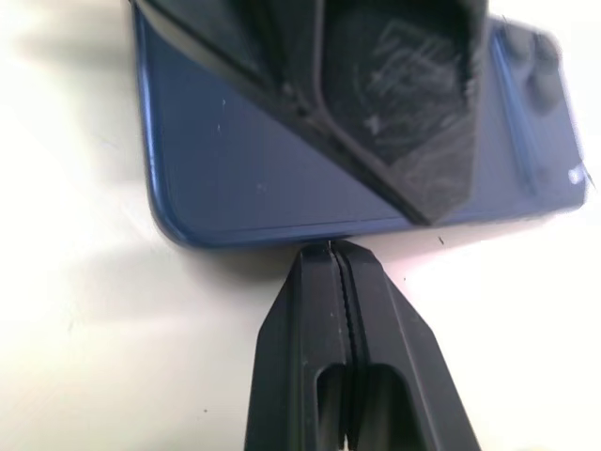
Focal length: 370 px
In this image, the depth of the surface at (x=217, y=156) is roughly 8 cm.
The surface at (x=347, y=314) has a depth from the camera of 7 cm.
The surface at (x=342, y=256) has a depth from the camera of 8 cm.
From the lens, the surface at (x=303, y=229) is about 9 cm away.
